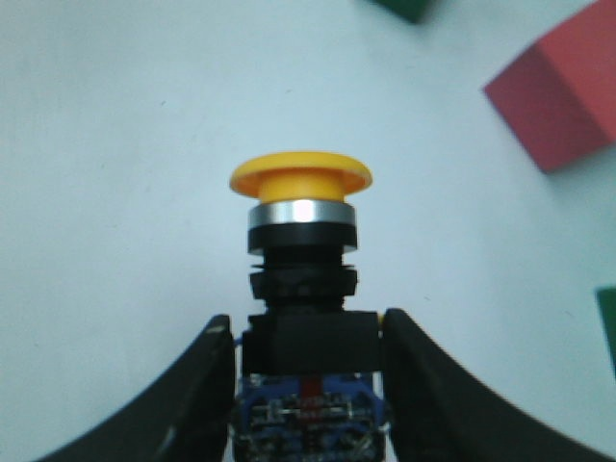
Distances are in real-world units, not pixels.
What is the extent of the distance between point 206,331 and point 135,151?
17.4 centimetres

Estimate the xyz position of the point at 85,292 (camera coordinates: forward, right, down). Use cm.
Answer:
(23.8, -10.9, 3.6)

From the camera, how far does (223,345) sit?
0.319 ft

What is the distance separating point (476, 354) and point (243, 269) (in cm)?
13.5

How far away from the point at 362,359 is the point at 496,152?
0.208m

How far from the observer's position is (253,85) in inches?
10.47

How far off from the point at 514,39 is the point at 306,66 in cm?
13.0

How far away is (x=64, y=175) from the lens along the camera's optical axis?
0.804 ft

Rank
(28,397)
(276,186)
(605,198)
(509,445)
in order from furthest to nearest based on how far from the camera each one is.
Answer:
1. (605,198)
2. (28,397)
3. (276,186)
4. (509,445)

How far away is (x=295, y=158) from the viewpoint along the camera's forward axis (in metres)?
0.112

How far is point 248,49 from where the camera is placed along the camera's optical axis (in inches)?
10.58

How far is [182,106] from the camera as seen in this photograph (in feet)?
0.849

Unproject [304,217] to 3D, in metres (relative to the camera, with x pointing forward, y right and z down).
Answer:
(0.112, 0.000, -0.001)

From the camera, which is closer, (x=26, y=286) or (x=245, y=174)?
(x=245, y=174)

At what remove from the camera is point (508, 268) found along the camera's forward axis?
0.270 metres

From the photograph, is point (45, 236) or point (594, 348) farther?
point (594, 348)

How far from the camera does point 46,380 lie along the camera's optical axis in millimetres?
229

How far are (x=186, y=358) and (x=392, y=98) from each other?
220 mm

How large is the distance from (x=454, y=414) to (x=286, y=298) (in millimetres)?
52

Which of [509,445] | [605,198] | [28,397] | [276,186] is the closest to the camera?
[509,445]

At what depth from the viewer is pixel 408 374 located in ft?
0.298

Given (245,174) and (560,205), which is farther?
(560,205)

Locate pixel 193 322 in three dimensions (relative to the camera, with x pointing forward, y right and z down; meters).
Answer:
(0.242, -0.057, 0.053)
